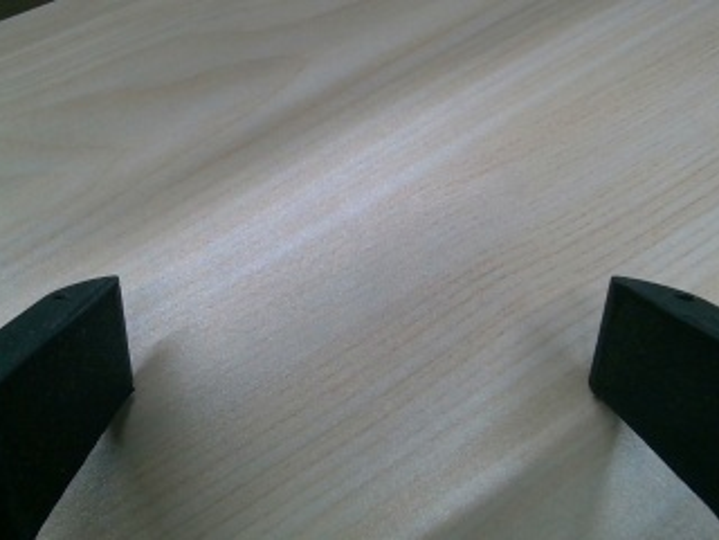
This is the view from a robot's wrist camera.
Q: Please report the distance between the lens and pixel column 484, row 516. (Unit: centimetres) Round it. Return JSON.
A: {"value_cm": 11}
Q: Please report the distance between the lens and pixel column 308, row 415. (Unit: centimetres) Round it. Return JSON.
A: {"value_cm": 12}
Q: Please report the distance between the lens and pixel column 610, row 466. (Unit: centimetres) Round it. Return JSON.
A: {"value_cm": 12}
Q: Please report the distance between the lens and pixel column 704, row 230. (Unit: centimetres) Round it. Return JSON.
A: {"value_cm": 16}
